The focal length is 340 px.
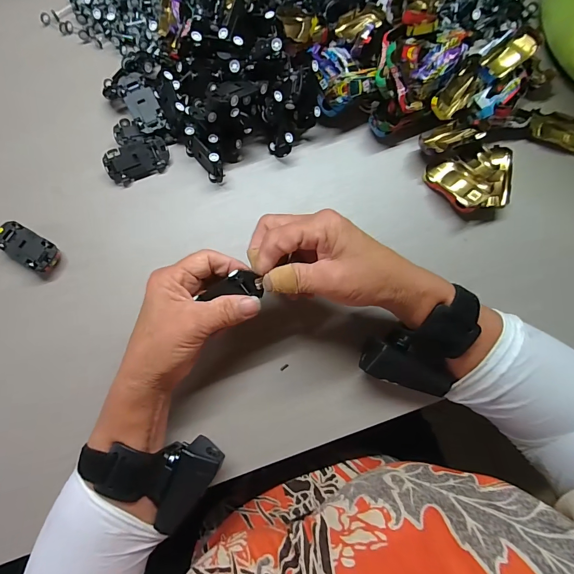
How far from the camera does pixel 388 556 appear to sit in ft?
0.694

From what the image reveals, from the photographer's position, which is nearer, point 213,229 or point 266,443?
point 266,443

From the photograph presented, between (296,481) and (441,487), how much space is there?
0.151 metres

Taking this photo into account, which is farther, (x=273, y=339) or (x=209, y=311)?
(x=273, y=339)

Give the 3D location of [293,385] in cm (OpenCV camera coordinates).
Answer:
(0.4, 9.3, 32.4)

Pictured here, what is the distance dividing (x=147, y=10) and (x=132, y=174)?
19.8cm

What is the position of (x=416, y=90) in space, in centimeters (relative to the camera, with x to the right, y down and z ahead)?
(12.5, -19.5, 34.9)

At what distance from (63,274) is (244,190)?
20.1 cm

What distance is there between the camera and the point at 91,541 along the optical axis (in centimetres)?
23.2

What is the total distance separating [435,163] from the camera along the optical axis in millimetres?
362

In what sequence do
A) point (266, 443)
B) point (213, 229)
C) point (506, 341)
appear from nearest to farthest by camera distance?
point (506, 341) → point (266, 443) → point (213, 229)

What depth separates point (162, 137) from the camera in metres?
0.343

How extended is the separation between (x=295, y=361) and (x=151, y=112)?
288 mm

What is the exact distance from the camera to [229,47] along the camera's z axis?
311 mm

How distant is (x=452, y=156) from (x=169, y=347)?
1.079ft

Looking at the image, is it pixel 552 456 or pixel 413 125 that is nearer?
pixel 552 456

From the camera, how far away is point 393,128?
0.357 metres

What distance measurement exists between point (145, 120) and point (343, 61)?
0.207 meters

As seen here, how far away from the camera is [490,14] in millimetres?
397

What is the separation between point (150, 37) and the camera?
368 mm

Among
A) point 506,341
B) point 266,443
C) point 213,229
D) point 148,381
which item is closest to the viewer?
point 148,381

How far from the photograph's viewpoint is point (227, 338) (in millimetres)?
321

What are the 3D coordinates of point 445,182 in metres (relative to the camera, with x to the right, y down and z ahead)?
(0.159, -0.106, 0.363)
